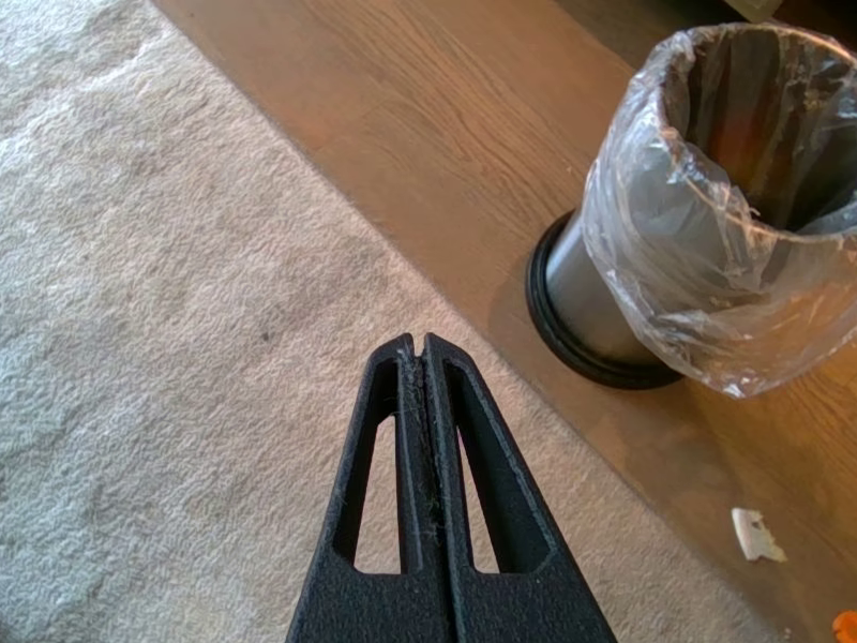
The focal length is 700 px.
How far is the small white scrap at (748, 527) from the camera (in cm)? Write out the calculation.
Actual size ~ 6.1 cm
Endpoints: (736, 507), (767, 559)
Apparent size = sqrt((767 - 736)**2 + (559 - 507)**2) = 61 px
Depth = focal length * actual size / apparent size = 700 * 6.1 / 61 = 70.0 cm
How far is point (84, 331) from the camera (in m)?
0.79
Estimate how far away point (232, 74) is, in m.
0.91
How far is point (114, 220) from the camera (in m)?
0.83
